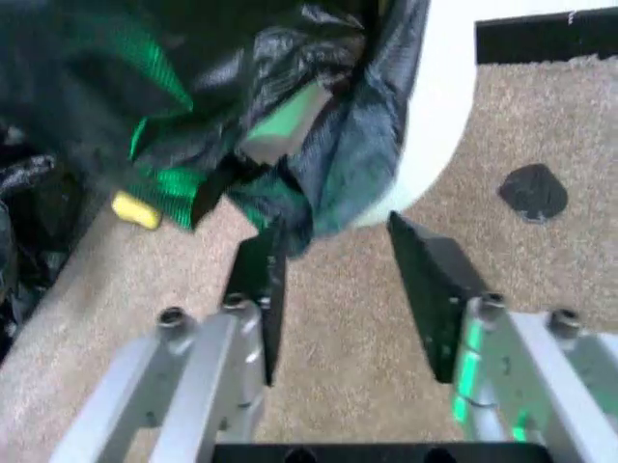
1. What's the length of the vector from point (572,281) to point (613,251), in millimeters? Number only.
47
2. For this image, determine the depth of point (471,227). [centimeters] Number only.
37.1
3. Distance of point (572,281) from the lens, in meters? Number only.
0.310
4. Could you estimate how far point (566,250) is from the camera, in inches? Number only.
12.8
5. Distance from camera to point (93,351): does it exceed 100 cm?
no
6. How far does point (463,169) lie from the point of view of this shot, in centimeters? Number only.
40.9
